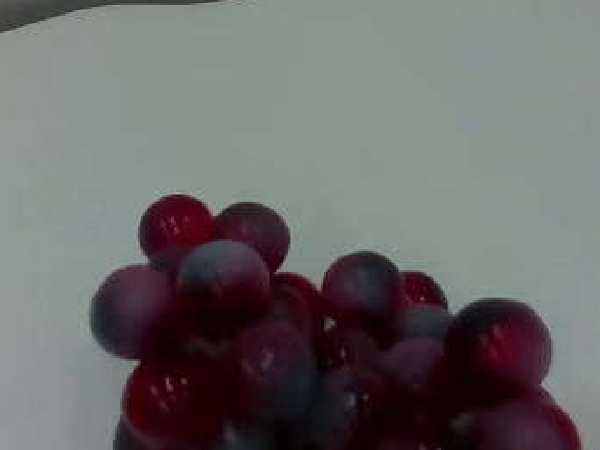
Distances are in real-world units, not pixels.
- The spot at pixel (109, 443) is how far from the spot at pixel (365, 203)? Answer in a sentence.
- It comes to 97 millimetres.
- Depth reading at the spot at pixel (109, 443)? Answer in a sentence.
- The depth is 243 millimetres.
- Find the depth of the spot at pixel (365, 203). Answer in a sentence.
- Its depth is about 291 millimetres.
- In this picture, how far from the camera is the spot at pixel (377, 135)? Tell me briefly.
- 311 millimetres from the camera.
- Estimate the distance from the camera to the spot at pixel (552, 136). Answer in a sentence.
- It's roughly 304 millimetres from the lens.
